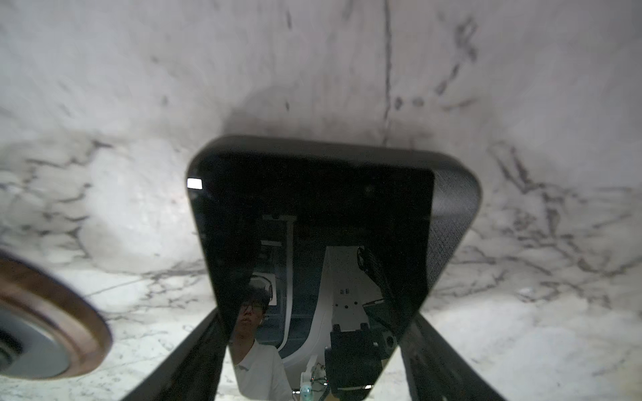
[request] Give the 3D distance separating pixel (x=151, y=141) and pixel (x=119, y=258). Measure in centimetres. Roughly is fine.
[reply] 5 centimetres
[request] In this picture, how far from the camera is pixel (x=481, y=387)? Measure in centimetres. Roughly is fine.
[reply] 6 centimetres
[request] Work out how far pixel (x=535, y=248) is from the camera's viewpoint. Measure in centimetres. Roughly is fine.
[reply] 8 centimetres
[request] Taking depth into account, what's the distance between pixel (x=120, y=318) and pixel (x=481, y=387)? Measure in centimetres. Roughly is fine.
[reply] 15 centimetres
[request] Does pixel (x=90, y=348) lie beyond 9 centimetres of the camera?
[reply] Yep
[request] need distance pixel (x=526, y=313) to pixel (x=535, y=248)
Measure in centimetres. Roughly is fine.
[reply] 4 centimetres
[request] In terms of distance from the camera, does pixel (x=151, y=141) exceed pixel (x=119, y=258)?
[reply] Nope
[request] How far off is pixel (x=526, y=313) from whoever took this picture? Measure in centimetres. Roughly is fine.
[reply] 10 centimetres
